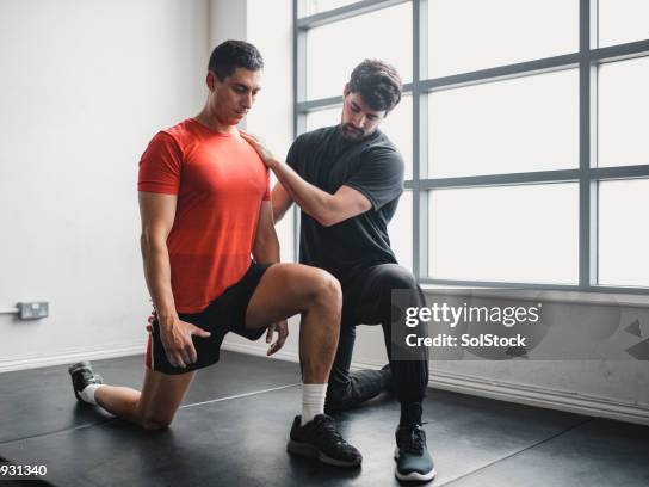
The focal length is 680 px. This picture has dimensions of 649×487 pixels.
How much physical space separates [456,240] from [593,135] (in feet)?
2.82

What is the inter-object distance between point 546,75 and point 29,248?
9.07 ft

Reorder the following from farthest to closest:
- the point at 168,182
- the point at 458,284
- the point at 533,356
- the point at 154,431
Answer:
1. the point at 458,284
2. the point at 533,356
3. the point at 154,431
4. the point at 168,182

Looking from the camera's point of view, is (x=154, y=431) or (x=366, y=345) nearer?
(x=154, y=431)

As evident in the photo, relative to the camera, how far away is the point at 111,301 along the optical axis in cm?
398

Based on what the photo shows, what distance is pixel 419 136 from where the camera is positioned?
356cm

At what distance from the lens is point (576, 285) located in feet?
9.88

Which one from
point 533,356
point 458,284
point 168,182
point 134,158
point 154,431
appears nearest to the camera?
point 168,182

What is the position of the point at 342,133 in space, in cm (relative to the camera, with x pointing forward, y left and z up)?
(258, -7, 42)

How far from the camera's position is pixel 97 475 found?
198 cm

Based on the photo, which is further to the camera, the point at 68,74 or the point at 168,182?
the point at 68,74

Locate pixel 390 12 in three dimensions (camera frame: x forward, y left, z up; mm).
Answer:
(3861, -378, 1317)

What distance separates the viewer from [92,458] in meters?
2.12

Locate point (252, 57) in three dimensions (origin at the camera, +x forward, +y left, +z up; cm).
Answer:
(211, 23, 58)

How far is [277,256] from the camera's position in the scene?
238cm

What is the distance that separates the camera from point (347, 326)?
8.32 ft

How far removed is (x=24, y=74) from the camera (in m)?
3.56

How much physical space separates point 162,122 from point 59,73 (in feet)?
2.31

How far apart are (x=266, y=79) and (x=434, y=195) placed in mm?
1361

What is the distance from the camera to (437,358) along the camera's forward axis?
10.7ft

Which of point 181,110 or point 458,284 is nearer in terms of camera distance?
point 458,284

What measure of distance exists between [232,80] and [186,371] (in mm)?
939

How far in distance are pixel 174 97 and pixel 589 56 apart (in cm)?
249
